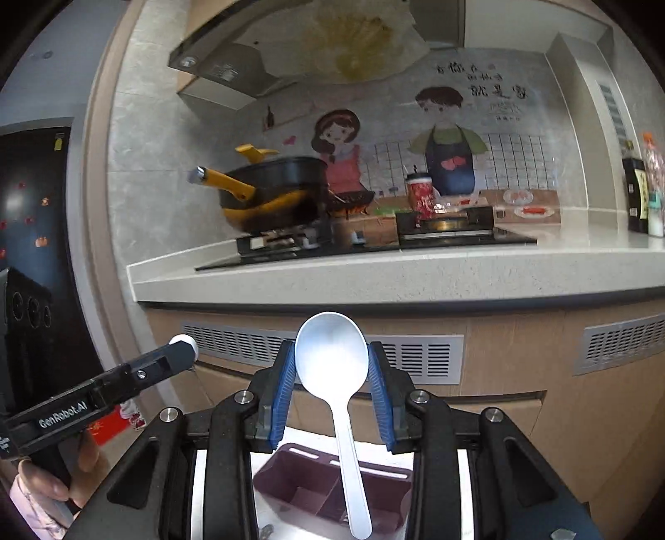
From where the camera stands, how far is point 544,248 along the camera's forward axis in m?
0.221

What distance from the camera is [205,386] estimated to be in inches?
22.34

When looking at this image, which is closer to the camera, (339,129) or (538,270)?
(538,270)

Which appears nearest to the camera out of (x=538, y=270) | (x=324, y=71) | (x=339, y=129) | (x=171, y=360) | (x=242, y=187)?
(x=171, y=360)

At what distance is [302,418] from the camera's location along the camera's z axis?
44.8 cm

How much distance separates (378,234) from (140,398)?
3.086ft

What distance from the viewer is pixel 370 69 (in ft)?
2.046

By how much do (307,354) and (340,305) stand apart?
0.220m

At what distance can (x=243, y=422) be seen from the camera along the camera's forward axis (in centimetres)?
7.5

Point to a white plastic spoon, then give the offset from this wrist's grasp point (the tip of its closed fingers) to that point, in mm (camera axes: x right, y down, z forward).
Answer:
(331, 353), offset (-1, 1, 2)

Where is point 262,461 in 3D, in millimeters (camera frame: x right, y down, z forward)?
(-124, 325, 368)

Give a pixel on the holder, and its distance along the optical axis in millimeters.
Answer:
(315, 494), 283 millimeters

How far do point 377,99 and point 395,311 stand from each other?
0.795 meters

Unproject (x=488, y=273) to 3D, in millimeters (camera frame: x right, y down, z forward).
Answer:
(172, -9, 241)

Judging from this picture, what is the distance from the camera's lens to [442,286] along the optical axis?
0.877ft

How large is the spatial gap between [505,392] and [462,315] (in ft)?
0.486

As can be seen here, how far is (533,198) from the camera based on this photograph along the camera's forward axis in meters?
0.611

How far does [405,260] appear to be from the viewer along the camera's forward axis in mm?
277

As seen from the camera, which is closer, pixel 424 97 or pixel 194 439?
pixel 194 439
